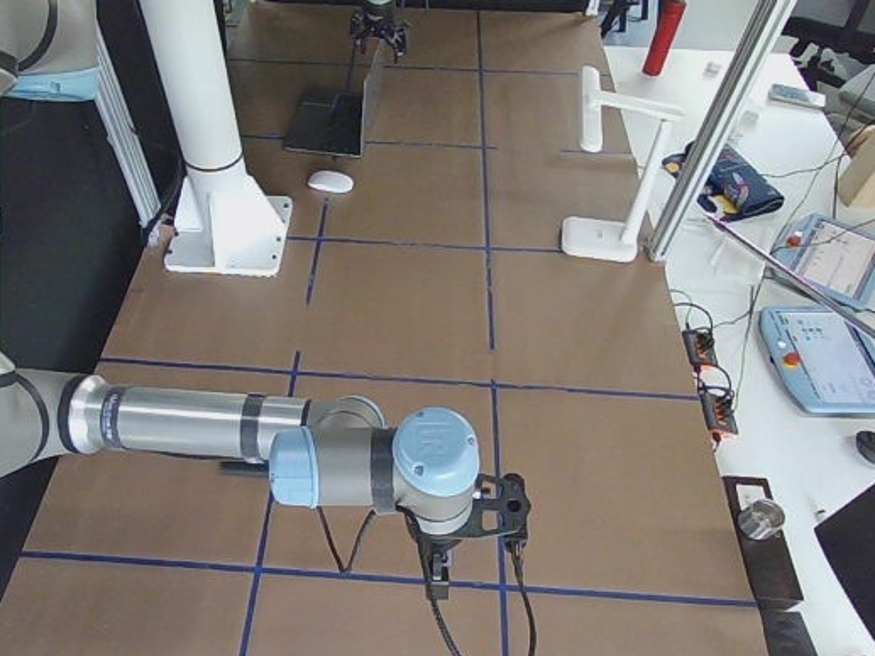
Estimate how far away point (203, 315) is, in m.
1.347
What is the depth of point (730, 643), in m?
0.958
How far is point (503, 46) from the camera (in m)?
2.046
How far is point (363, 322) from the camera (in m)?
1.331
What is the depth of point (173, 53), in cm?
108.4
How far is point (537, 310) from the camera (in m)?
1.357
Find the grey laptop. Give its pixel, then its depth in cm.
(330, 124), 174.7 cm
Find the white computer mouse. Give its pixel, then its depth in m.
(329, 181), 1.577 m
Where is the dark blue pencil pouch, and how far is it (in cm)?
(735, 186), 172.0 cm
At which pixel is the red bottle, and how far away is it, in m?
(665, 26), 2.005 m
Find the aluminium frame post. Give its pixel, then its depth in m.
(762, 29), 1.022 m
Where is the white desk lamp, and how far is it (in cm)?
(586, 237), 145.6 cm
